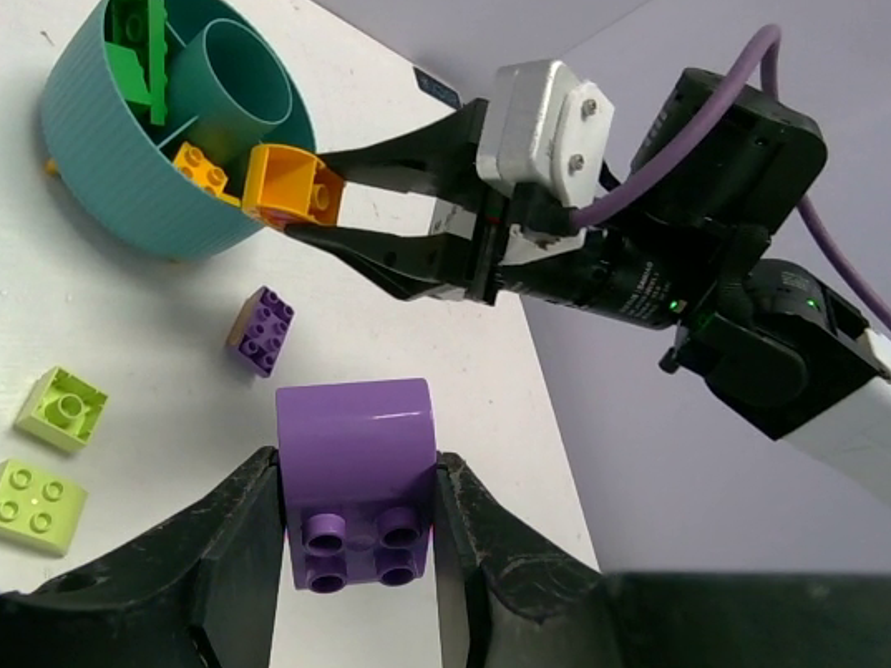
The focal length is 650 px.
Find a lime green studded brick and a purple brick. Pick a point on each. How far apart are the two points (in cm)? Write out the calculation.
Lime green studded brick: at (29, 506), depth ≈ 30.7 cm
Purple brick: at (357, 448), depth ≈ 13.2 cm
Difference across the image ≈ 16.9 cm
Depth difference = 30.7 - 13.2 = 17.5 cm
Distance = √(difference across the image² + depth difference²) = √(16.9² + 17.5²) = 24.3 cm
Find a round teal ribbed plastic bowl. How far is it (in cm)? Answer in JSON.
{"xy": [115, 169], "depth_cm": 34.4}
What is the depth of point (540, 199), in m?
0.231
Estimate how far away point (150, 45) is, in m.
0.337
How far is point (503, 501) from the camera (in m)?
0.680
